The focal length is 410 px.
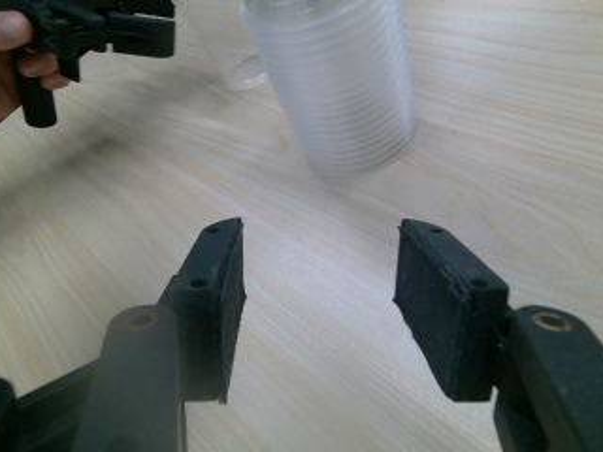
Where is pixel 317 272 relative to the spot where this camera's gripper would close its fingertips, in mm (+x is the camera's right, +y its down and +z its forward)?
(3, 16, 91)

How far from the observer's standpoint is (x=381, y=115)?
20.8 cm

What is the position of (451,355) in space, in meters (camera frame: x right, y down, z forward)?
(0.028, 0.024, 0.078)

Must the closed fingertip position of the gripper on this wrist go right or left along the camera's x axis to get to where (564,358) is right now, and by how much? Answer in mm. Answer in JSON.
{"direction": "right", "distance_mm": 33}

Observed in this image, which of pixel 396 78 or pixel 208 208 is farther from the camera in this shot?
pixel 208 208

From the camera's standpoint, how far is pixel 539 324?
2.64 inches

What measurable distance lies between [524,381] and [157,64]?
421mm

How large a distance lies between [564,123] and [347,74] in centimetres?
11.5

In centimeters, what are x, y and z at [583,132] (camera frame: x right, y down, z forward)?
(13.6, -4.5, 20.2)

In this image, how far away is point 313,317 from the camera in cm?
19.1

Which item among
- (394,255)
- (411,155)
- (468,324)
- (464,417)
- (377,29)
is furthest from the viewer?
(411,155)

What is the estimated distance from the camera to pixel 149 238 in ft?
0.84

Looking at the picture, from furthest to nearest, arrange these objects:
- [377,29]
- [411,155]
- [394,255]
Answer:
[411,155] > [394,255] > [377,29]

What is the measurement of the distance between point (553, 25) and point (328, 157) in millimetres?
162

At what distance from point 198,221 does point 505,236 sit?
16.8 cm

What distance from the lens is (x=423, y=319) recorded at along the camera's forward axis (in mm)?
91

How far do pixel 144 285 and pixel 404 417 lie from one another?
6.22 inches

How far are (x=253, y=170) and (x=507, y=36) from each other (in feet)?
0.59

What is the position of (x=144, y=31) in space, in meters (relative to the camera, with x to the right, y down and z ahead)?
(-0.100, -0.124, 0.255)

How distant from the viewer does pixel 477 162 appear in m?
0.21

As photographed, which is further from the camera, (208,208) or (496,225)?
(208,208)

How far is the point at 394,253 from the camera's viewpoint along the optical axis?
0.647 ft

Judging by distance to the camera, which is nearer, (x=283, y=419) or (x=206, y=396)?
(x=206, y=396)

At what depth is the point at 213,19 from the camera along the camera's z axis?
1.232 feet

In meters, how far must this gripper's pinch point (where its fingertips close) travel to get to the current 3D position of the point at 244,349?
0.10

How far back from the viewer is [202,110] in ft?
1.06

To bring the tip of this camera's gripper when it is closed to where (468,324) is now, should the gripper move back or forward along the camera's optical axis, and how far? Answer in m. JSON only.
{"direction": "back", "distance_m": 0.039}
